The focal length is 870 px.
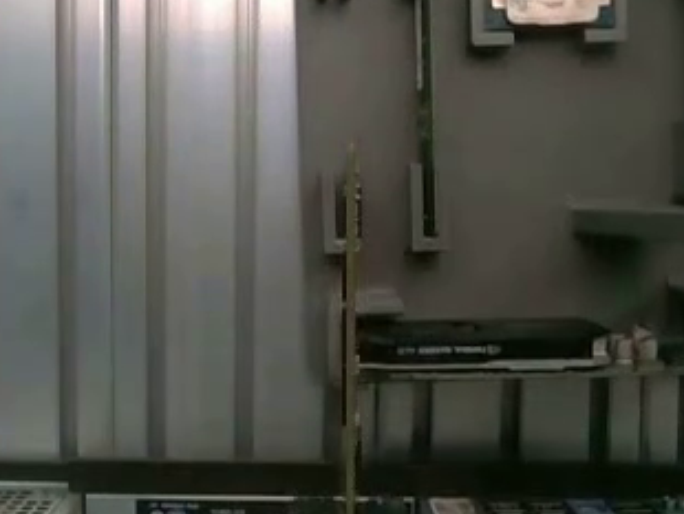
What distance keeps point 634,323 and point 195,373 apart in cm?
19.0

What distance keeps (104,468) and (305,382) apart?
9.3 cm

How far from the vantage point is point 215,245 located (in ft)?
1.236

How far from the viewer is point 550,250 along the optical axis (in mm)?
375

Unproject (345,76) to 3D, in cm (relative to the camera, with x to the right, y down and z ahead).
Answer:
(0.1, -7.7, 36.8)

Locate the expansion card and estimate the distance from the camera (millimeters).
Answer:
(519, 343), 305 millimeters

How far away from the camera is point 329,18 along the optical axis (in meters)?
0.367

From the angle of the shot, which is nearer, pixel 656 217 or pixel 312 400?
pixel 656 217

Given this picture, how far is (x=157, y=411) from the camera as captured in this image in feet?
1.244

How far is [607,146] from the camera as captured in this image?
374 mm

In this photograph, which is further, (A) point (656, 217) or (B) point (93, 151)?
(B) point (93, 151)

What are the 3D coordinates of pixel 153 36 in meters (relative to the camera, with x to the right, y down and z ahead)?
(-0.082, -0.096, 0.372)

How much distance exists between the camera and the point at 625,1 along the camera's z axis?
0.361m

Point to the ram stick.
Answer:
(354, 376)

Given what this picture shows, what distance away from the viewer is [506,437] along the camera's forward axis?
0.388 m

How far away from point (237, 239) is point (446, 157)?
3.79 inches

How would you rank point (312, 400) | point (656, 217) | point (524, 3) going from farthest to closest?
point (312, 400) → point (524, 3) → point (656, 217)

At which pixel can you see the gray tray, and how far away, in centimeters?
(519, 199), 37.3 centimeters

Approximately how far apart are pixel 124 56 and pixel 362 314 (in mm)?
153

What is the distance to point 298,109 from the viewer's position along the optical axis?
370 mm
